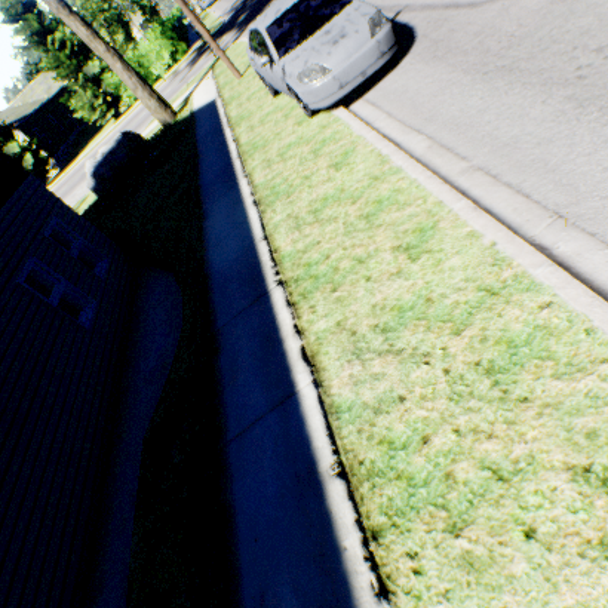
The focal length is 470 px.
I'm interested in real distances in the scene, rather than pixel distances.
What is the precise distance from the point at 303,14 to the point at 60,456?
8512mm

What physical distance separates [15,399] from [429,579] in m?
6.61

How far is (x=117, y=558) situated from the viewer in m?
6.21

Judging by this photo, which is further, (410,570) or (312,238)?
(312,238)

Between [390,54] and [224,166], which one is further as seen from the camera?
[224,166]

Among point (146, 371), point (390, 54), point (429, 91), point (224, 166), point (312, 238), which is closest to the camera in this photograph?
point (312, 238)

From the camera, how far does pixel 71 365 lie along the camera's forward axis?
27.8ft

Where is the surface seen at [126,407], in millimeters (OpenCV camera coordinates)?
(-3225, 1853, 8606)

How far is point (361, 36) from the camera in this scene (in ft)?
24.7

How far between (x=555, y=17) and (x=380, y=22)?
2.85 m

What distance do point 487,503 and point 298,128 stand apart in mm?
7568

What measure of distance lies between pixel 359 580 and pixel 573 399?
1.69 metres

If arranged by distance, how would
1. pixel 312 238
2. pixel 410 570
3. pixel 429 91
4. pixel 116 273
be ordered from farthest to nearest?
pixel 116 273 → pixel 429 91 → pixel 312 238 → pixel 410 570

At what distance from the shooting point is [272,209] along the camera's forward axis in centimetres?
724

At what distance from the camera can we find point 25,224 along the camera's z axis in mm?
9954

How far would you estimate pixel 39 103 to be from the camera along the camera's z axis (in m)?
43.0

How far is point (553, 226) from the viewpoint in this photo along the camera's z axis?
12.7 feet

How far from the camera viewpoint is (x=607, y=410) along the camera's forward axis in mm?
2709

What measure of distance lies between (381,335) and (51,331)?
6.91 m

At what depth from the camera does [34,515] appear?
6.20m

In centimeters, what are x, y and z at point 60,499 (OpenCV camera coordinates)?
(-342, 272, 666)

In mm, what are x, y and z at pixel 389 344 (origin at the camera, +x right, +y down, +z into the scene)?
(714, 336, 4027)

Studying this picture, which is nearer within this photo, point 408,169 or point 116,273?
point 408,169
